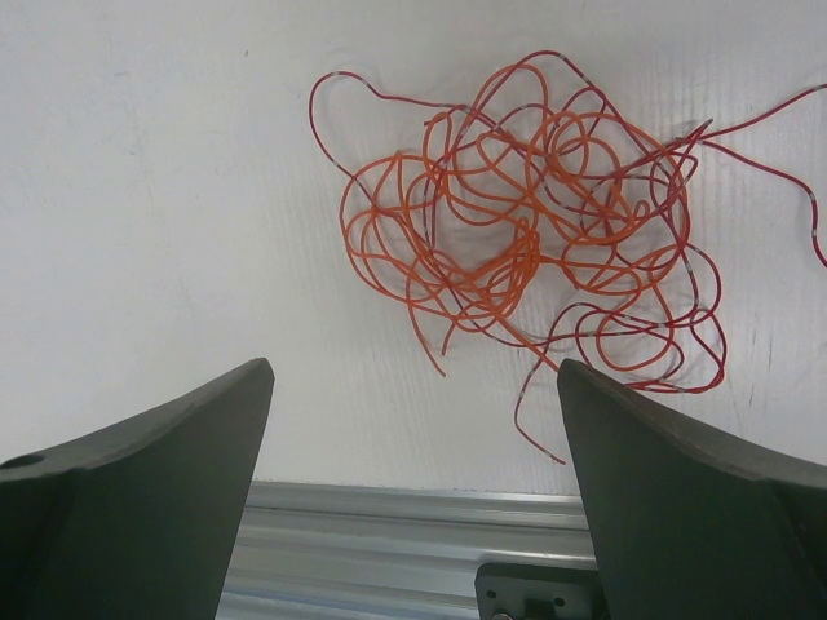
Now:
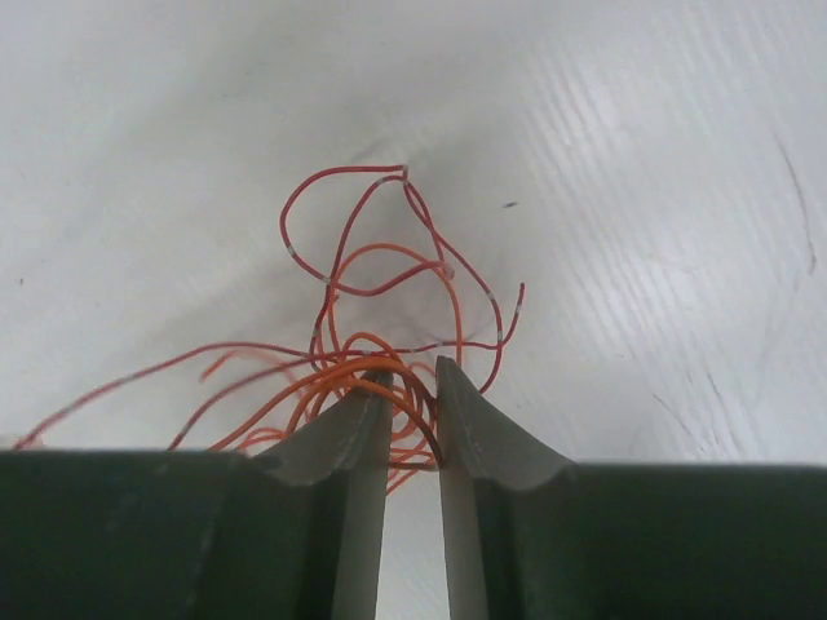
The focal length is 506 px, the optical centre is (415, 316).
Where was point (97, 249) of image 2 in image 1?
[321, 49]
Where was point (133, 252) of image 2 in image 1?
[350, 62]
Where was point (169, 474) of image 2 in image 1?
on the gripper
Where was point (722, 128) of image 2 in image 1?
out of view
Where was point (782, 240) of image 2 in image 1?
out of view
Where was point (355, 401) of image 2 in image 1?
on the gripper
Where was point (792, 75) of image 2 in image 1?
out of view
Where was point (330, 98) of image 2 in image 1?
out of view
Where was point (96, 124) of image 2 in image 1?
out of view
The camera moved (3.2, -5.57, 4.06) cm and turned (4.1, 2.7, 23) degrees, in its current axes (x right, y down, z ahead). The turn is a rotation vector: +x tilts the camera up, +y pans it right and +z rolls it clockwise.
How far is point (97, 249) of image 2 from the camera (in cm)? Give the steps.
Match in image 1: (321, 49)
Lens distortion: small
With the camera's turn undone = (321, 49) rotated by (-4.1, -2.7, -23) degrees = (211, 150)
Disparity in x = 211 - 97 = 114 px
Pixels from centre = 211 - 415 = -204 px
Depth = (focal length × move right - pixels from centre × move ahead) / disparity = (506 × 3.2 - (-204) × 4.06) / 114 = (1619.2 - (-828.24)) / 114 = 2447.44 / 114 = 21.5 cm
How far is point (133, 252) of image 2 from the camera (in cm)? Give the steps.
Match in image 1: (350, 62)
Lens distortion: small
With the camera's turn undone = (350, 62) rotated by (-4.1, -2.7, -23) degrees = (243, 151)
Disparity in x = 243 - 133 = 110 px
Pixels from centre = 243 - 415 = -172 px
Depth = (focal length × move right - pixels from centre × move ahead) / disparity = (506 × 3.2 - (-172) × 4.06) / 110 = (1619.2 - (-698.32)) / 110 = 2317.52 / 110 = 21.1 cm
